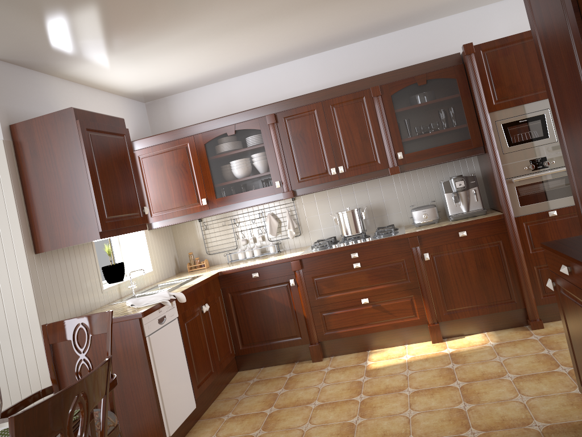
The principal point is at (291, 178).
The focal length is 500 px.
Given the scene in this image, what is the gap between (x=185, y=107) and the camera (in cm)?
469

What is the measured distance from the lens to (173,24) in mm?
3080

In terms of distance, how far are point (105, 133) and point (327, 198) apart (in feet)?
6.58

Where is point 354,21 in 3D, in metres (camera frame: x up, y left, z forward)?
(1.18, -0.48, 3.79)

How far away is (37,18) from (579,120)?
260 cm

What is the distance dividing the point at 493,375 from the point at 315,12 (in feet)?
8.28

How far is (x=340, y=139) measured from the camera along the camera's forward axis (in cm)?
393

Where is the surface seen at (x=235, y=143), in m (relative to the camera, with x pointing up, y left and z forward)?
(0.29, 0.45, 4.11)

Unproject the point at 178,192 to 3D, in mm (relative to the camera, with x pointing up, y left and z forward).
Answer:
(-115, 944, 4206)

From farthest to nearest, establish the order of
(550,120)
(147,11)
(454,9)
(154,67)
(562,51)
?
(454,9)
(154,67)
(550,120)
(147,11)
(562,51)

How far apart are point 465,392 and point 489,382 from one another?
6.6 inches

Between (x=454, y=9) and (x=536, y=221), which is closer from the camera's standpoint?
(x=536, y=221)

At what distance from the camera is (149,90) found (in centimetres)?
437

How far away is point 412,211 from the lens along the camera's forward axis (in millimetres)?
3929

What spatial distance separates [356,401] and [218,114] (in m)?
2.74

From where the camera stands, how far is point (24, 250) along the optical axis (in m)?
2.87

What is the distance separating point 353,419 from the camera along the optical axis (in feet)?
8.95

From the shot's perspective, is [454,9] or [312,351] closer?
[312,351]

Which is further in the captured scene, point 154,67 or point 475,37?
point 475,37

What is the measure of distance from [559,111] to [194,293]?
2.53 m

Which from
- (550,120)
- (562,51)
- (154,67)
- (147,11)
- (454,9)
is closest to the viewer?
(562,51)

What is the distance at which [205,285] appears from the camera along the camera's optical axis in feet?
12.2

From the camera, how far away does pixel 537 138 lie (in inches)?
139
